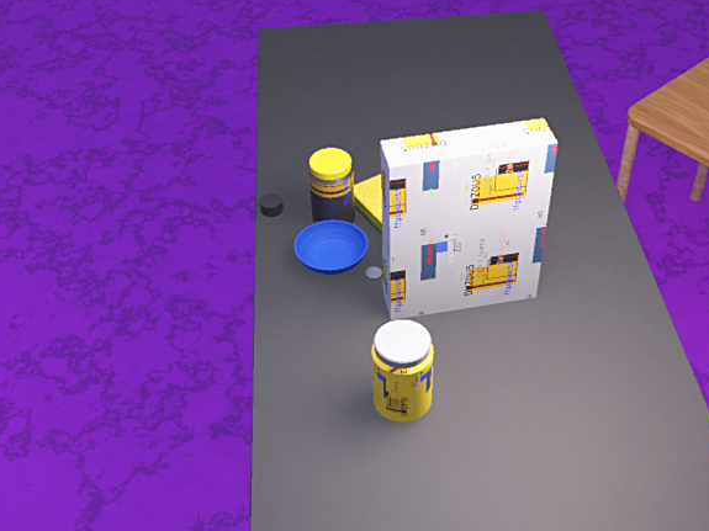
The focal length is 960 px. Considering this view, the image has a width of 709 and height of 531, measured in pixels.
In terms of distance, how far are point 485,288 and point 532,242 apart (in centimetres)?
9.7

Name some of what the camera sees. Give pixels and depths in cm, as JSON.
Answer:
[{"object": "jar", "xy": [332, 186], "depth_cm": 140.3}, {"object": "bowl", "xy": [331, 247], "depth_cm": 144.1}, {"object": "box", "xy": [465, 217], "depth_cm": 122.5}]

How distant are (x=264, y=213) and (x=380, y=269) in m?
0.221

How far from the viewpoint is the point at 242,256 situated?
2492mm

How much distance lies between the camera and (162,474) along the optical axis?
2.014m

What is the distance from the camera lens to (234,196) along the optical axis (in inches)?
105.17

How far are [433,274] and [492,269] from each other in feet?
0.273

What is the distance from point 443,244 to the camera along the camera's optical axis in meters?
1.251

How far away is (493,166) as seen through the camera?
46.28 inches

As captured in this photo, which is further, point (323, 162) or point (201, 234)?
point (201, 234)

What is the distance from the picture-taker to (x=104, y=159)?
9.237ft

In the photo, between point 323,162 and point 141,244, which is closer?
point 323,162

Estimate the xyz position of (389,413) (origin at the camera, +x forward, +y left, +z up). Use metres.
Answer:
(1.195, -0.043, -0.185)

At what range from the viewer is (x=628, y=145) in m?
2.159

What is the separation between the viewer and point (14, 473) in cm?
202.9

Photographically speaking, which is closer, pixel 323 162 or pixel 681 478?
pixel 681 478

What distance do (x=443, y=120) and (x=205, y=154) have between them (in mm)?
1291

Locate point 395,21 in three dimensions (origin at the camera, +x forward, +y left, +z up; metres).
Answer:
(1.923, -0.082, 0.492)
